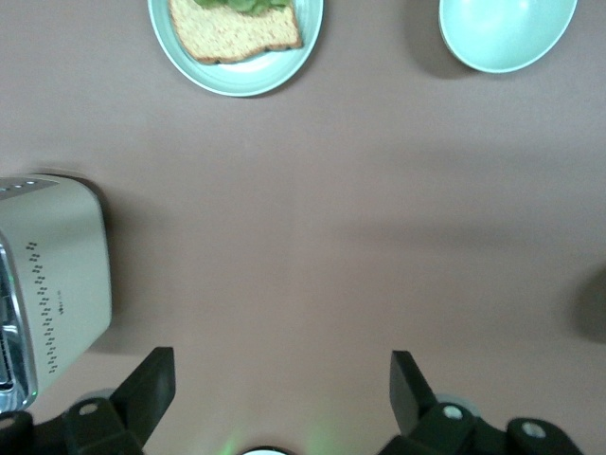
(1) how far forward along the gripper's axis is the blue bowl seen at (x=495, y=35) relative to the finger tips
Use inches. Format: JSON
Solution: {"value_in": 10.9}
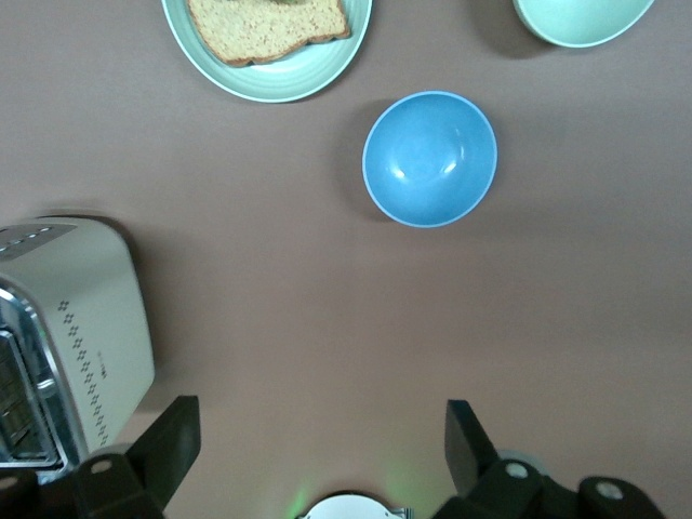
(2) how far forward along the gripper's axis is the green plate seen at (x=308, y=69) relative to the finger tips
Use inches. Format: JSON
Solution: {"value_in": 11.4}
